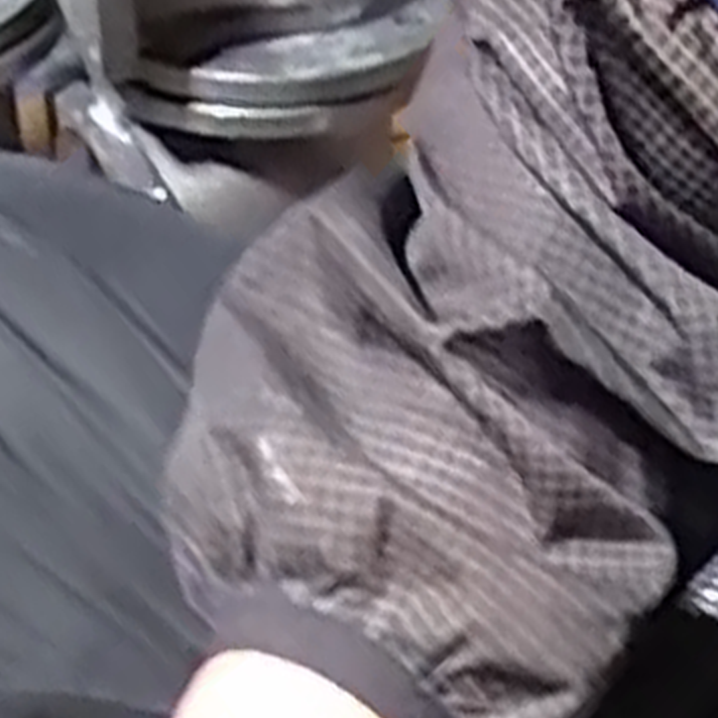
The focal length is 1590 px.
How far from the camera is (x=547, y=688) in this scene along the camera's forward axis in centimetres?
28.7

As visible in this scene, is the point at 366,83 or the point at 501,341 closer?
the point at 501,341

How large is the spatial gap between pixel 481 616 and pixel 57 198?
185 mm

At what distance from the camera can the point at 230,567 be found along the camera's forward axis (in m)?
0.303

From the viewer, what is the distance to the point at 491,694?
0.945 feet

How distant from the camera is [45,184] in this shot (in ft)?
1.350

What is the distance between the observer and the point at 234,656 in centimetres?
29.0

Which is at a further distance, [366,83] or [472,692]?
[366,83]

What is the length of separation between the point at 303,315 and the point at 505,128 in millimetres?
56

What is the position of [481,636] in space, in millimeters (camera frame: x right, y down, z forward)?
(22, 49, 278)

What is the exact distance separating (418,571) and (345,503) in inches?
0.71

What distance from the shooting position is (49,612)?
1.287 feet

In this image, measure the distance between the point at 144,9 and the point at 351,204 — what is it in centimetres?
38.9

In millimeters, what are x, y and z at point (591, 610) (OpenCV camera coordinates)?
(42, 46, 286)

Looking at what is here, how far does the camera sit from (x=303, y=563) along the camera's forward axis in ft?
0.936

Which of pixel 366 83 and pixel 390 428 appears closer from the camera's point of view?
pixel 390 428

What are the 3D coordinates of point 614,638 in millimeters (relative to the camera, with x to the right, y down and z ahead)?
(47, 51, 288)

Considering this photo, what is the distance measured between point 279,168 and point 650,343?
0.487 metres

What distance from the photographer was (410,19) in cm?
74.7

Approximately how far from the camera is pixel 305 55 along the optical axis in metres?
0.722

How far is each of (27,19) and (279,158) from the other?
0.137m
